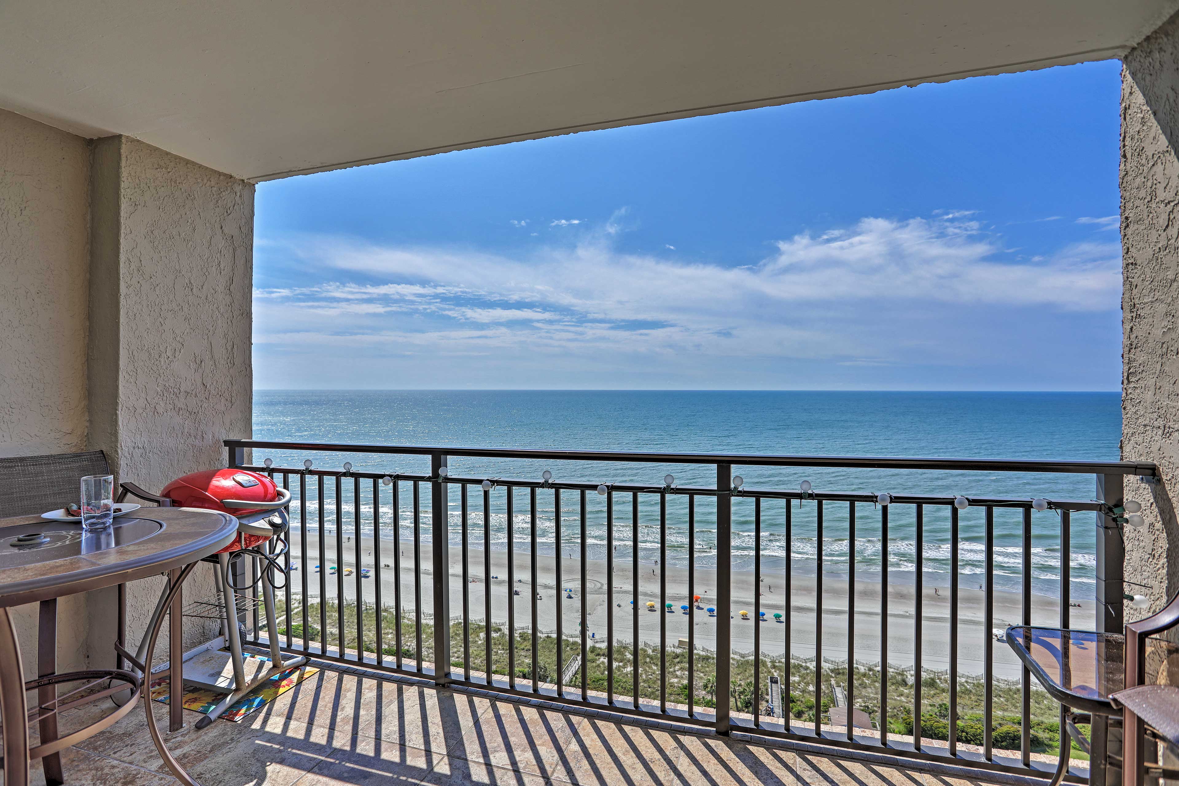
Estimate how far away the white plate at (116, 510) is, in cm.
165.7
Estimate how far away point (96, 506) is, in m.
1.544
